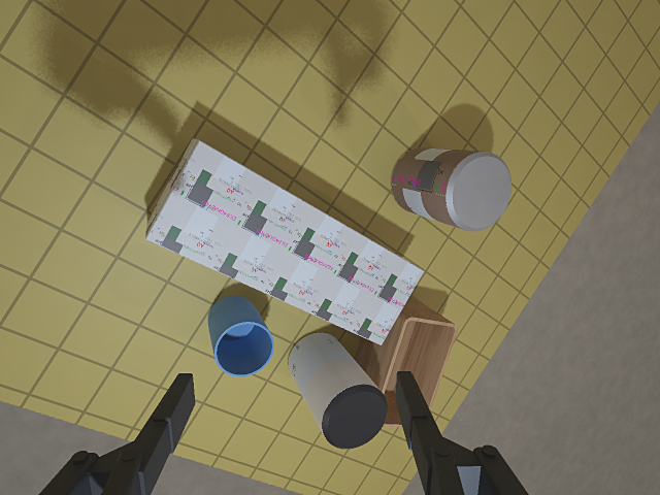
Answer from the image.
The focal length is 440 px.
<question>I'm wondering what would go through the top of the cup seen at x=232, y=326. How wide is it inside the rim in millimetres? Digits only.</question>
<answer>50</answer>
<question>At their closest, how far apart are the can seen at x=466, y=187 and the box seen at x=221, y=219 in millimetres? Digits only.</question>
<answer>50</answer>
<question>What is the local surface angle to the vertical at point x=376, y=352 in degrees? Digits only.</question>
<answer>0</answer>
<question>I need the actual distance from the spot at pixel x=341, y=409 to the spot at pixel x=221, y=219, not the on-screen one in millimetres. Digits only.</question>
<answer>197</answer>
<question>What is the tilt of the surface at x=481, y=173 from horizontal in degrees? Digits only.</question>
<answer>0</answer>
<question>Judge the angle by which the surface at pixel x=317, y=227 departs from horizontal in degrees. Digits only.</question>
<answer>0</answer>
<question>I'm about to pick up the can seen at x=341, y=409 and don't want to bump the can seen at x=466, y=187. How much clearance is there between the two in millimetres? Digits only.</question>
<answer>166</answer>
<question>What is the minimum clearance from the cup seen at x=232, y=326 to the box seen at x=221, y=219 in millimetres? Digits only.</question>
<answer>28</answer>
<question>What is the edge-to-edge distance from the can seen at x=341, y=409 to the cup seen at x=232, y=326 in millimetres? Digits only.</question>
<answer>50</answer>
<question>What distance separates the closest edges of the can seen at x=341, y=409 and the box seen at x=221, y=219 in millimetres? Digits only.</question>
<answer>28</answer>
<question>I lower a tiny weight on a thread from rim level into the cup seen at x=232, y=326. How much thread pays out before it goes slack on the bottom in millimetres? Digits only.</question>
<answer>69</answer>
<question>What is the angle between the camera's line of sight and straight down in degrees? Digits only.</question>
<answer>25</answer>
